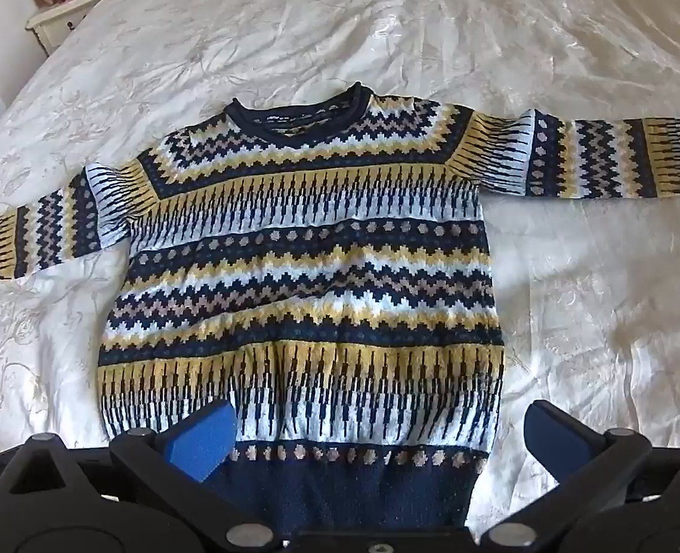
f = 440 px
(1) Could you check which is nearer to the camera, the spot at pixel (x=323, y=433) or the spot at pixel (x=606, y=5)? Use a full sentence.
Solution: Out of the spot at pixel (x=323, y=433) and the spot at pixel (x=606, y=5), closest to the camera is the spot at pixel (x=323, y=433).
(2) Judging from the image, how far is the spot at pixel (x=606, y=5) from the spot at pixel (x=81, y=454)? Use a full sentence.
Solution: The direct distance between the spot at pixel (x=606, y=5) and the spot at pixel (x=81, y=454) works out to 107.4 cm.
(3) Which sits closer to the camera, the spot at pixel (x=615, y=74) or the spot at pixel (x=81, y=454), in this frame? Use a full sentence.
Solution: Out of the spot at pixel (x=615, y=74) and the spot at pixel (x=81, y=454), closest to the camera is the spot at pixel (x=81, y=454).
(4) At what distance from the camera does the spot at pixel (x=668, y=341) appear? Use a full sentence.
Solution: From the viewpoint of this photo, the spot at pixel (x=668, y=341) is 30.6 cm away.
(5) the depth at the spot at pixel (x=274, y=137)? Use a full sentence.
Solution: In this image, the depth of the spot at pixel (x=274, y=137) is roughly 53.5 cm.
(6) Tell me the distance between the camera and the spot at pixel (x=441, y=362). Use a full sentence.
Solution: The estimated depth of the spot at pixel (x=441, y=362) from the camera is 35.4 cm.
